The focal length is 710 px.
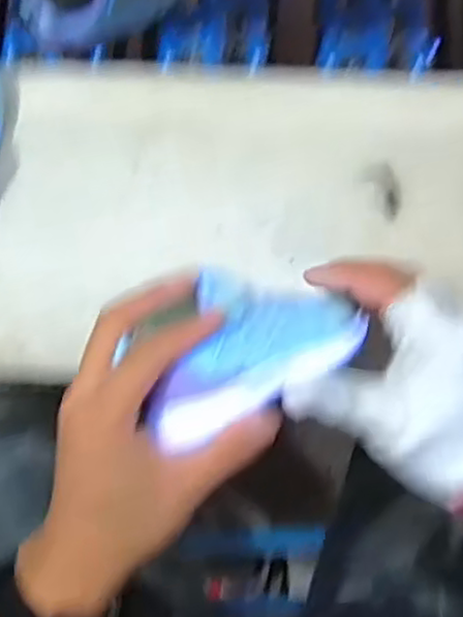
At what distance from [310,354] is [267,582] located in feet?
2.012

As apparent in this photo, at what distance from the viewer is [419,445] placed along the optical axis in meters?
0.405

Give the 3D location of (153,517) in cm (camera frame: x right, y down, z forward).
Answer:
(-3.9, 10.4, 36.7)

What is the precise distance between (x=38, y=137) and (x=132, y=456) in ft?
0.897

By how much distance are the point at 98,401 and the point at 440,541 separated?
22.8cm

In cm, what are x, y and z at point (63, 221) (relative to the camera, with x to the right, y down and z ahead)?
(-12.3, -6.5, 51.8)

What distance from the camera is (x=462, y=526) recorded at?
43.9 cm

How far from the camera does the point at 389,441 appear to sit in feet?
1.321

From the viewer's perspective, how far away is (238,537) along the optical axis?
3.089ft

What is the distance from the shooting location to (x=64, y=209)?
0.518 m

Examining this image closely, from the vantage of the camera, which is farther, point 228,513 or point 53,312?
point 228,513

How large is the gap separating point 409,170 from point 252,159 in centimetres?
11.6

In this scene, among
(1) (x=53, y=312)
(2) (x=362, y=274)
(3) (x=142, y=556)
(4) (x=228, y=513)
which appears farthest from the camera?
(4) (x=228, y=513)

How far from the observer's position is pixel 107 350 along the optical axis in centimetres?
39.0

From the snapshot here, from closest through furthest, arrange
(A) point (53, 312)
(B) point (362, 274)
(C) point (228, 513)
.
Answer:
(B) point (362, 274), (A) point (53, 312), (C) point (228, 513)

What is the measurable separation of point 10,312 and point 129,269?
0.088m

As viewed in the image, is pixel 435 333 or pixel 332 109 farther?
pixel 332 109

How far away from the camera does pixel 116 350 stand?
390 mm

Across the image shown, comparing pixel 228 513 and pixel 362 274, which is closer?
pixel 362 274

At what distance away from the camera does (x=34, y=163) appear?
52.2cm

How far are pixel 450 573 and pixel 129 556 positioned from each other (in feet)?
0.656

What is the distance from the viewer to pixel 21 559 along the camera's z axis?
1.279ft

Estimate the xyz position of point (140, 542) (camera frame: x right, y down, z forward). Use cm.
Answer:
(-4.6, 11.6, 36.7)
